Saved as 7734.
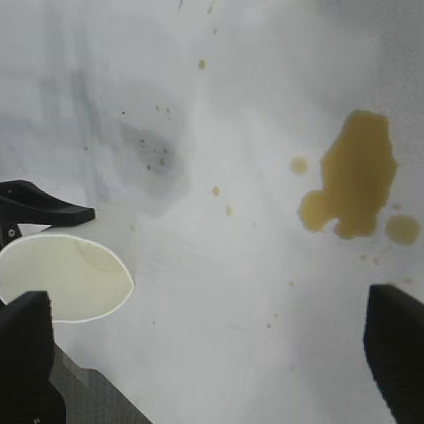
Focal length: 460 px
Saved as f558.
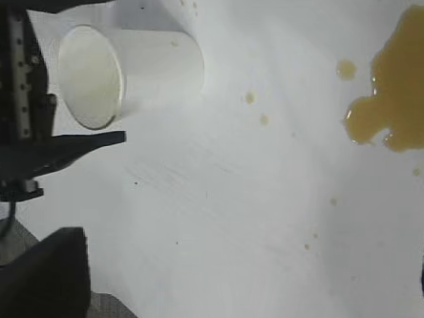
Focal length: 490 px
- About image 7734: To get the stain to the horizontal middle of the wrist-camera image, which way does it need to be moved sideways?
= left
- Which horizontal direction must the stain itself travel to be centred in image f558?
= left
